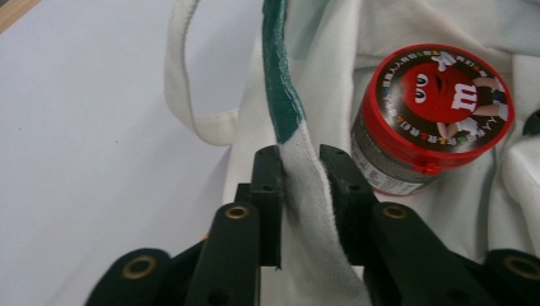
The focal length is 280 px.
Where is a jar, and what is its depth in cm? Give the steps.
Position in the image: (436, 116)
Opposite edges: (391, 55), (455, 167)
Apparent size = √((455 − 391)² + (167 − 55)²) = 129 px
Actual size ≈ 6.2 cm
Depth = focal length × actual size ÷ apparent size = 280 × 6.2 ÷ 129 = 13.5 cm
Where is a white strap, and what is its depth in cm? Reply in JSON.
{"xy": [213, 128], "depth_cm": 21.8}
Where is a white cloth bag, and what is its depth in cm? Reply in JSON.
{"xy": [479, 208], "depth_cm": 17.5}
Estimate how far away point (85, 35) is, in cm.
27.4
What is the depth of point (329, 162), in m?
0.09
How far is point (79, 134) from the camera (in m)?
0.23
